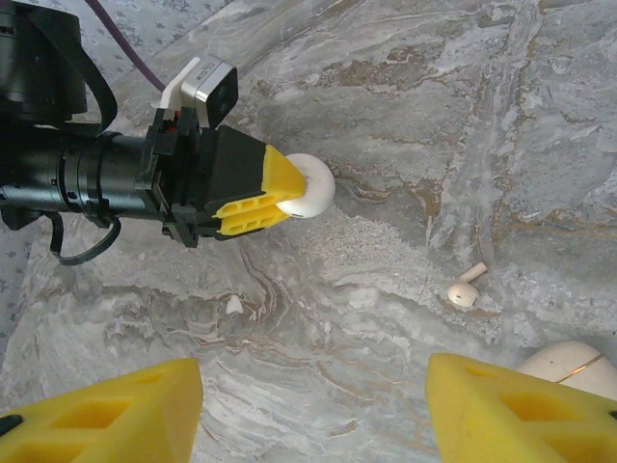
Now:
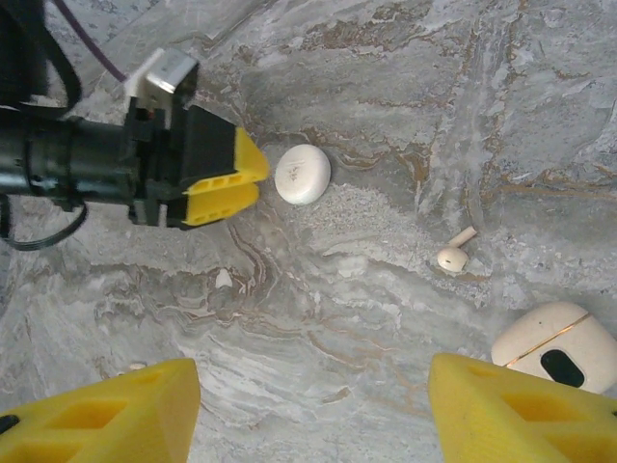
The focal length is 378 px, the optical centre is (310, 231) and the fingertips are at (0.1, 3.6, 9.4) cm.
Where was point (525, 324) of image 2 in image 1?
[537, 363]
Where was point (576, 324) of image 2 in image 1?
[588, 365]
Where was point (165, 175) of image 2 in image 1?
[191, 199]
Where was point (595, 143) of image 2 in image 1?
[603, 185]
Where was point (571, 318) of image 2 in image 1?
[583, 359]
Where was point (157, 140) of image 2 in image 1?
[185, 163]
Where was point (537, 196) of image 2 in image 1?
[547, 235]
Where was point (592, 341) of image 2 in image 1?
[604, 383]
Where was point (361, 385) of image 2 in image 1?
[369, 418]
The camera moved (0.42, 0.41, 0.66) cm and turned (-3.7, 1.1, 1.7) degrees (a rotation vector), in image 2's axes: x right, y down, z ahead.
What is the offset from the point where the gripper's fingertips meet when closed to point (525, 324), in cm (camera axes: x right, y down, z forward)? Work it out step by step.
Same point in image 1: (537, 363)
Lens distortion: small
With the camera's turn undone = (537, 363) rotated by (3.7, -1.1, -1.7) degrees = (526, 328)
Parallax in y = 328 − 324 = 4 px, too small to triangulate
Depth ≈ 19.5 cm
Right of the camera = (x − centre x) × depth / focal length = (525 − 310) × 19.5 / 378 = 11.1 cm
Down from the camera = (y − centre y) × depth / focal length = (324 − 231) × 19.5 / 378 = 4.8 cm
From the fingertips = (right, down, depth) − fingertips = (11.1, 4.8, 19.5) − (0.1, 3.6, 9.4) = (11.0, 1.2, 10.1) cm
If I closed now, would that point be between the fingertips? no
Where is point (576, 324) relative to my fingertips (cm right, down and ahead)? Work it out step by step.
Same point in image 1: (588, 365)
Lens distortion: small
With the camera's turn undone = (588, 365) rotated by (3.7, -1.1, -1.7) degrees = (575, 329)
Parallax in y = 329 − 324 = 5 px, too small to triangulate
Depth ≈ 18.1 cm
Right of the camera ≈ 12.9 cm
Down from the camera ≈ 4.5 cm
From the fingertips = (right, down, depth) − fingertips = (12.9, 4.5, 18.1) − (0.1, 3.6, 9.4) = (12.8, 0.9, 8.7) cm
If I closed now, would that point be between the fingertips? no
